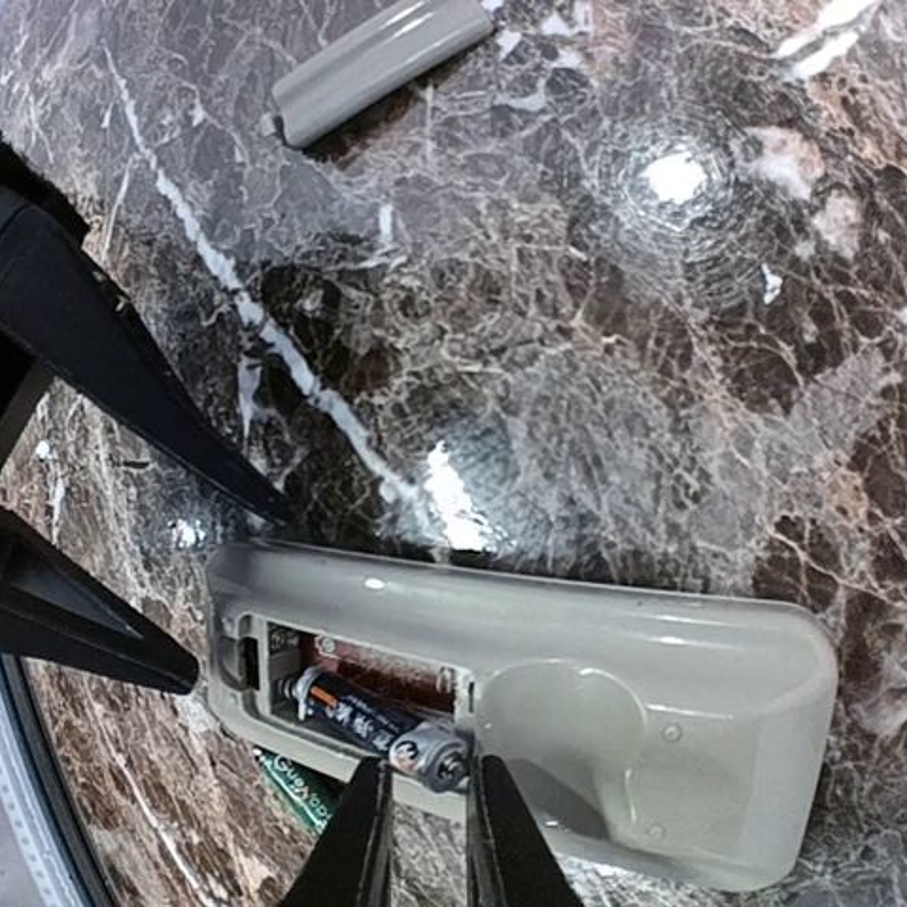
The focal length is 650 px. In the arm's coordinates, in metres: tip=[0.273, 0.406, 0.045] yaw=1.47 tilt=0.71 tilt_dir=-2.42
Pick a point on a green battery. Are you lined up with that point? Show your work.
Green battery: at (307, 792)
Going straight down, the gripper lands at: (514, 721)
Error right in the image ~ -0.050 m
Error up in the image ~ -0.029 m
Image right, in the arm's axes = (cos(yaw), sin(yaw)) = (cos(1.47), sin(1.47)) = (0.101, 0.995)
Image up, in the arm's axes = (-sin(yaw), cos(yaw)) = (-0.995, 0.101)
Move = error right * image right + error up * image up = -0.050 * (0.101, 0.995) + (-0.029) * (-0.995, 0.101) = (0.024, -0.053) m
New position = tip + move = (0.273, 0.406) + (0.024, -0.053) = (0.297, 0.353) m
Length of the move = sqrt(0.024**2 + (-0.053)**2) = 0.058 m
Lined up (within 0.02 m)? 0.058 >= 0.02, so no
